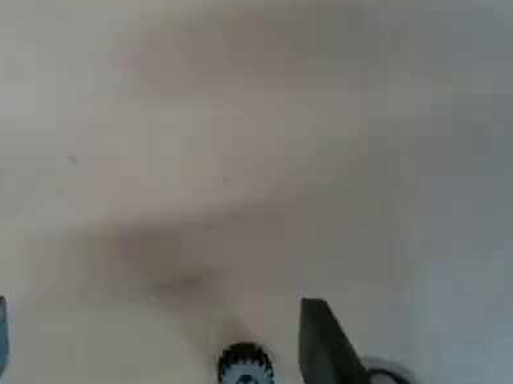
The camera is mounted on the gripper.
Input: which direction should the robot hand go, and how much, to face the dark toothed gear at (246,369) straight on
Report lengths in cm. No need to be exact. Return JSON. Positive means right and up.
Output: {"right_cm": 3, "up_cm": -4}
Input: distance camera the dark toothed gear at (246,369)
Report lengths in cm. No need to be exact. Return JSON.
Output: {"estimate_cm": 19}
